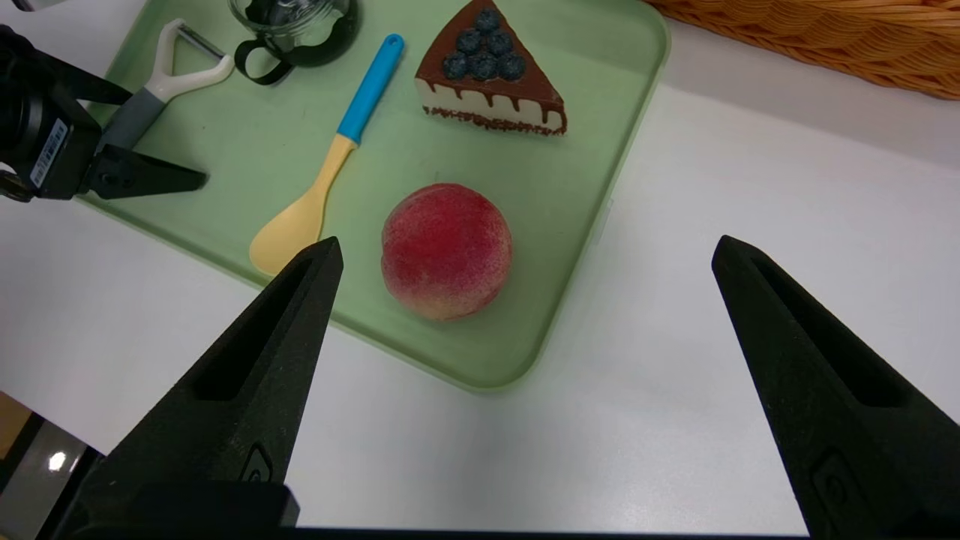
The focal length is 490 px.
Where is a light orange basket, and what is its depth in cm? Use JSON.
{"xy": [881, 40], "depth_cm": 24.8}
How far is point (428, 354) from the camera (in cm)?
29.8
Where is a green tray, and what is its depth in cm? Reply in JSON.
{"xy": [241, 130], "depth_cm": 34.9}
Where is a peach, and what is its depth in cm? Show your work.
Position in the image: (448, 244)
Edge pixels: (447, 184), (447, 319)
Span in pixels = 319 − 184 = 135 px
Actual span ≈ 7.1 cm
Distance = focal length × actual span / span in pixels = 490 × 7.1 / 135 = 25.8 cm
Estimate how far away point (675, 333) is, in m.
0.281
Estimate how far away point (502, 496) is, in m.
0.278
